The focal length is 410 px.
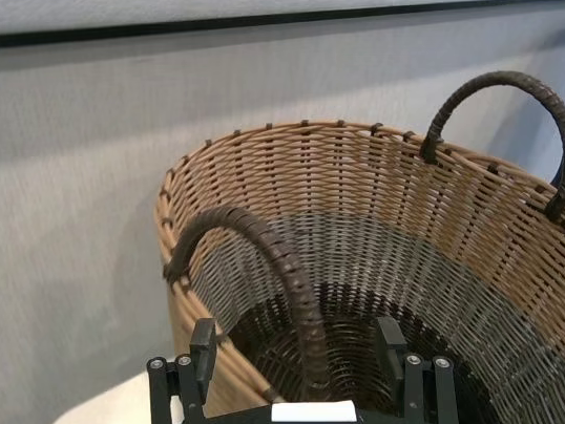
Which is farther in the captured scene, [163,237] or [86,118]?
[86,118]

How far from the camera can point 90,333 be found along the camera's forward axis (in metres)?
0.595

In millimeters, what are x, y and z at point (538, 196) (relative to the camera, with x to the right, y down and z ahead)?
(218, -13, 355)

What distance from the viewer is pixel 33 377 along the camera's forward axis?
0.571 metres

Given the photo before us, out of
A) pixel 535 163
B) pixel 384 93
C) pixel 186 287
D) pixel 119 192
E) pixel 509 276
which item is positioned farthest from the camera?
pixel 535 163

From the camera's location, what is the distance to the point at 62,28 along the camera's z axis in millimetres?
348

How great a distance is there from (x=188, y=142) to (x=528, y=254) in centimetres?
39.4

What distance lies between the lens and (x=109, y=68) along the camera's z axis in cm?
41.3

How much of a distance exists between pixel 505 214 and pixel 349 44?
35.0 cm

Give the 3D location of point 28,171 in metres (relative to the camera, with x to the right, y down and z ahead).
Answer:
(-0.263, -0.042, 0.417)

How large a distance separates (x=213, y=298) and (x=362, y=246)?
198 mm

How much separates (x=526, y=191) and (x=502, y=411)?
23.0cm

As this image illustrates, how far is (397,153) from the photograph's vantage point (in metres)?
0.447

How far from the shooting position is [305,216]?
1.710 feet

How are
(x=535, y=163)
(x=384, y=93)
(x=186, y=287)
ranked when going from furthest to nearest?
1. (x=535, y=163)
2. (x=384, y=93)
3. (x=186, y=287)

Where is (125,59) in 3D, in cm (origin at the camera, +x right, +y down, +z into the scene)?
(-16.2, -15.7, 41.8)

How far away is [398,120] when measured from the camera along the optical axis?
80.4cm

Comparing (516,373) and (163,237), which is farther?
(516,373)

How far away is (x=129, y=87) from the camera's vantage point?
437 mm

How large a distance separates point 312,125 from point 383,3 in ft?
0.787

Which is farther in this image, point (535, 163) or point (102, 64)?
point (535, 163)

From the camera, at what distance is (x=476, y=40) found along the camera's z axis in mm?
822

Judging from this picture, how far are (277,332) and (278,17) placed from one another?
0.400 meters
